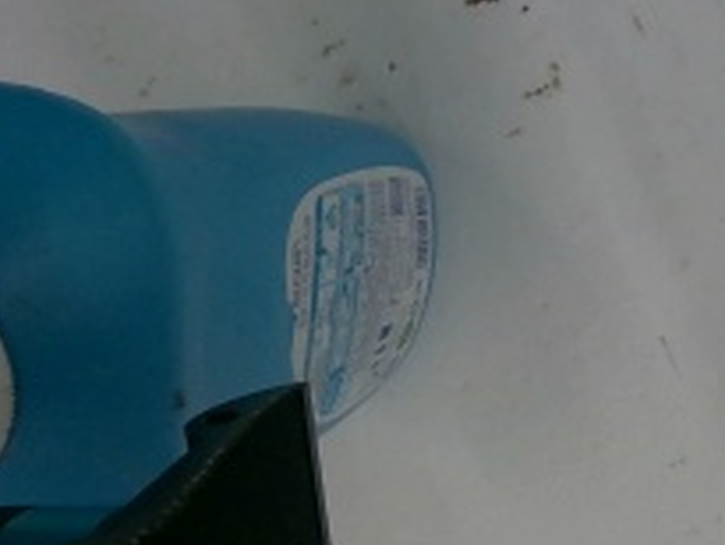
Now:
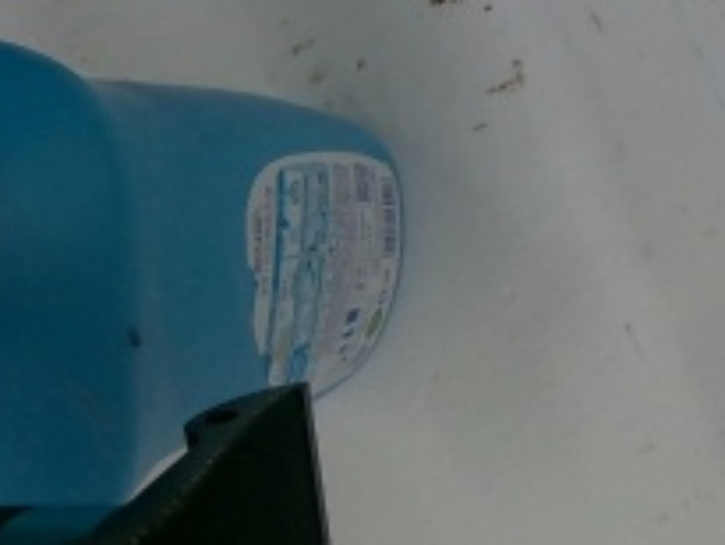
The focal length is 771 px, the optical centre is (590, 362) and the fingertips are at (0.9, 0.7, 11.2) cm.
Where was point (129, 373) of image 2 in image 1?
[174, 430]
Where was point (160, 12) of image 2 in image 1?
[187, 11]
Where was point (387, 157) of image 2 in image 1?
[420, 165]
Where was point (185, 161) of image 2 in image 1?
[226, 201]
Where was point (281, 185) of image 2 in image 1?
[319, 212]
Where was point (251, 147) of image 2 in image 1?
[290, 176]
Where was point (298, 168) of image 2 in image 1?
[336, 191]
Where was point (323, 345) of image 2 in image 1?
[357, 364]
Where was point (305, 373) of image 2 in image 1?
[339, 393]
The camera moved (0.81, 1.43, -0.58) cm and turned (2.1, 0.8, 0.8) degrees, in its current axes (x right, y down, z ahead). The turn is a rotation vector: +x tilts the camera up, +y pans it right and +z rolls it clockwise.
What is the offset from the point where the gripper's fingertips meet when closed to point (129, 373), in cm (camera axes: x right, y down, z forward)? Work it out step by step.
In image 1: (174, 430)
Lens distortion: small
Without the rotation = (174, 430) rotated by (-2.1, -0.8, -0.8) degrees = (159, 465)
Shift in y = 465 - 373 = 92 px
Pixels from centre = 465 - 362 = 103 px
Depth = (focal length * move down - pixels from centre * move ahead) / shift = (771 * 1.43 - 103 * (-0.58)) / 92 = (1102.53 - (-59.74)) / 92 = 1162.27 / 92 = 12.6 cm
Right of the camera = (x - centre x) * depth / focal length = (129 - 590) * 12.6 / 771 = -7.5 cm
Down from the camera = (y - centre y) * depth / focal length = (373 - 362) * 12.6 / 771 = 0.2 cm
From the fingertips = (right, down, depth) - fingertips = (-7.5, 0.2, 12.6) - (0.9, 0.7, 11.2) = (-8.4, -0.5, 1.4) cm
Would the fingertips close on that exact spot? no
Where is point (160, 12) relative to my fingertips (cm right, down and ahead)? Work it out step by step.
In image 1: (187, 11)
Lens distortion: small
Without the rotation = (187, 11) rotated by (-2.1, -0.8, -0.8) degrees = (175, 48)
Shift in y = 48 - 12 = 36 px
Pixels from centre = 48 - 362 = -314 px
Depth = (focal length * move down - pixels from centre * move ahead) / shift = (771 * 1.43 - (-314) * (-0.58)) / 36 = (1102.53 - 182.12) / 36 = 920.41 / 36 = 25.6 cm
Right of the camera = (x - centre x) * depth / focal length = (160 - 590) * 25.6 / 771 = -14.3 cm
Down from the camera = (y - centre y) * depth / focal length = (12 - 362) * 25.6 / 771 = -11.6 cm
From the fingertips = (right, down, depth) - fingertips = (-14.3, -11.6, 25.6) - (0.9, 0.7, 11.2) = (-15.2, -12.3, 14.4) cm
Would the fingertips close on that exact spot? no
